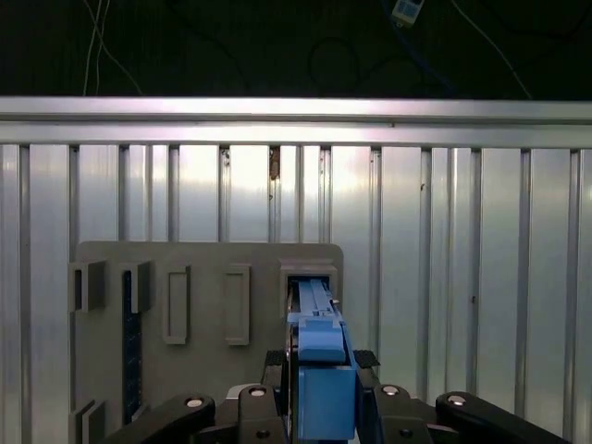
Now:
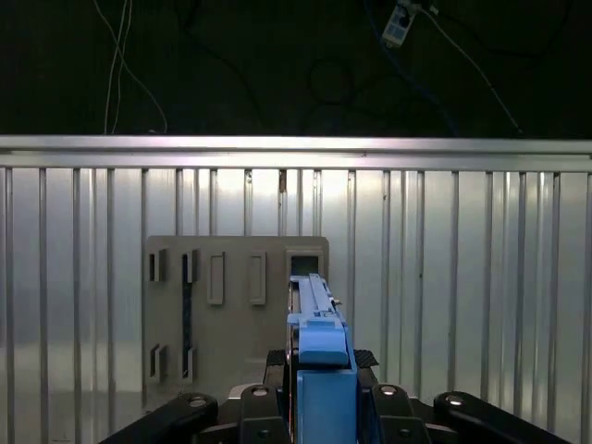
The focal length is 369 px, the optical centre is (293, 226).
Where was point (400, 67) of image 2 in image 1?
[411, 49]
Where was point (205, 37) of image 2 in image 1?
[194, 15]
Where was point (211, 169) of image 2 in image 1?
[170, 146]
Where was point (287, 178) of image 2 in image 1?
[281, 158]
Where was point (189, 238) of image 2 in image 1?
[137, 245]
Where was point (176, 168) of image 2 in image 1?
[119, 145]
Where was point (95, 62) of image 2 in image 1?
[71, 43]
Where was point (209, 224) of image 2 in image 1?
[167, 225]
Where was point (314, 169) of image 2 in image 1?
[321, 146]
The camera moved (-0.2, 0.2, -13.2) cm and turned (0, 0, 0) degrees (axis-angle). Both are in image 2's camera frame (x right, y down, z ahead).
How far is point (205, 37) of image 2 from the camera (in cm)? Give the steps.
Match in image 1: (194, 15)
Lens distortion: small
Without the rotation = (194, 15) rotated by (0, 0, 0) degrees = (194, 15)
Disparity in y = 15 - 37 = -22 px
Pixels from centre = 15 - 226 = -211 px
Depth = (focal length * move down - pixels from centre * move ahead) / disparity = (369 * 0.2 - (-211) * (-13.2)) / (-22) = (73.8 - 2785.2) / (-22) = -2711.4 / (-22) = 123.2 cm
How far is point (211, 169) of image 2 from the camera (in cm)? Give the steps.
Match in image 1: (170, 146)
Lens distortion: small
Without the rotation = (170, 146) rotated by (0, 0, 0) degrees = (170, 146)
Disparity in x = 170 - 211 = -41 px
Pixels from centre = 170 - 293 = -123 px
Depth = (focal length * move right - pixels from centre * move ahead) / disparity = (369 * (-0.2) - (-123) * (-13.2)) / (-41) = (-73.8 - 1623.6) / (-41) = -1697.4 / (-41) = 41.4 cm
